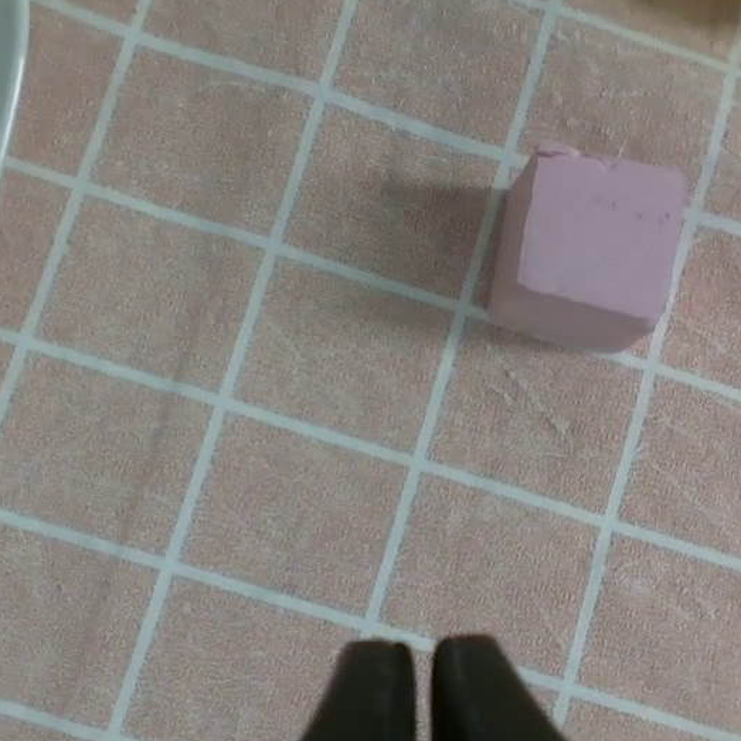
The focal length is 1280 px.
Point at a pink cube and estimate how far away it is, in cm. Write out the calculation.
Position in the image: (591, 234)
Edges: (566, 345), (607, 159)
Apparent size = √((607 − 566)² + (345 − 159)²) = 190 px
Real size ≈ 4.4 cm
Depth = focal length × real size / apparent size = 1280 × 4.4 / 190 = 29.6 cm
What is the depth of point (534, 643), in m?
0.301
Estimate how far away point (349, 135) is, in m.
0.316
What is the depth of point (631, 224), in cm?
28.2
